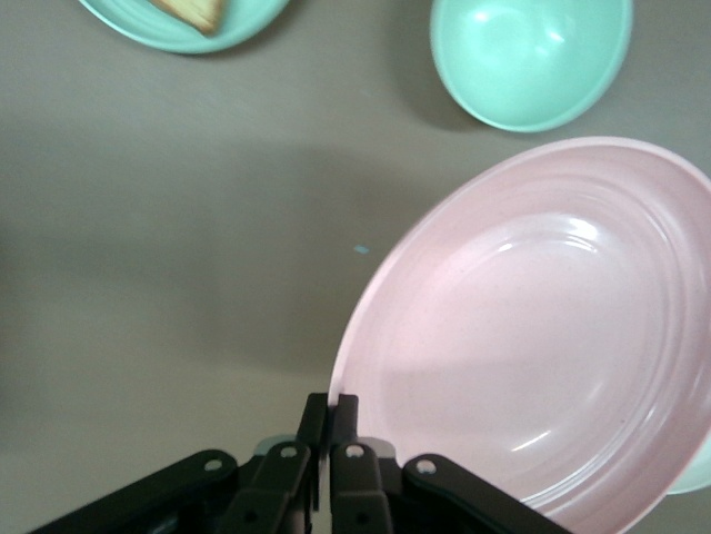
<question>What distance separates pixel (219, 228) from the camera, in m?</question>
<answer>0.386</answer>
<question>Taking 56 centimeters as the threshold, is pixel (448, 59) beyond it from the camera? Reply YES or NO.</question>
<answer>NO</answer>
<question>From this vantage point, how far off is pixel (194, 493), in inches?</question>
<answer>4.0</answer>
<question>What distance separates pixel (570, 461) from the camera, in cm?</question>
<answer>19.7</answer>
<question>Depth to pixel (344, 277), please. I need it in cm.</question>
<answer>40.0</answer>
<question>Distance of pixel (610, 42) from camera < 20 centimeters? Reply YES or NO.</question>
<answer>NO</answer>
